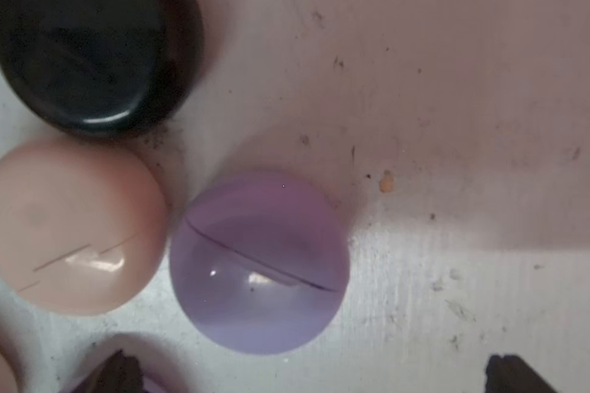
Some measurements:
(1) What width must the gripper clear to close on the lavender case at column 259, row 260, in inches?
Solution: 1.8 inches
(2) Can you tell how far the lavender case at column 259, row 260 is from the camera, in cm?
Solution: 10.1 centimetres
